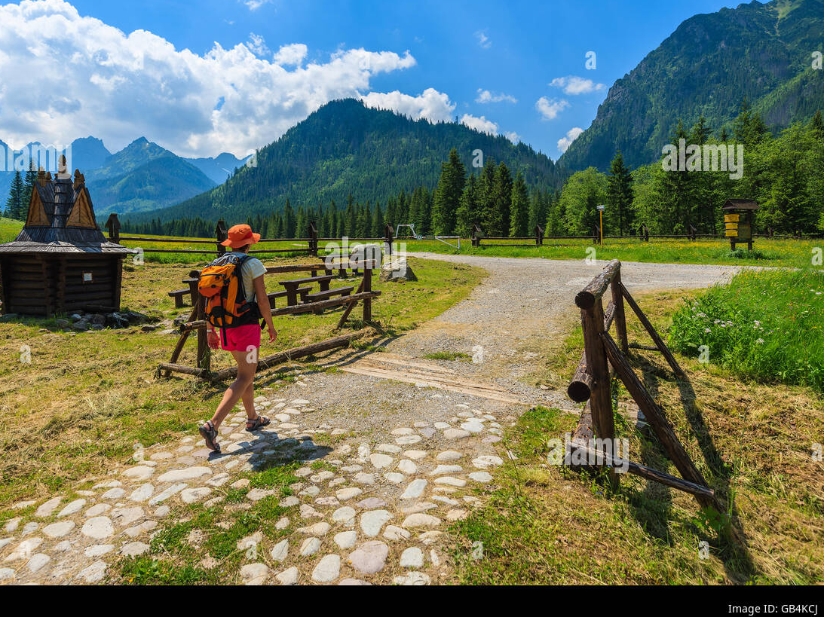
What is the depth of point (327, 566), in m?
2.758
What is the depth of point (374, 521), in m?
3.285
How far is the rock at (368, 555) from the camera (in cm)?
286.3
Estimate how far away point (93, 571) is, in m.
2.734
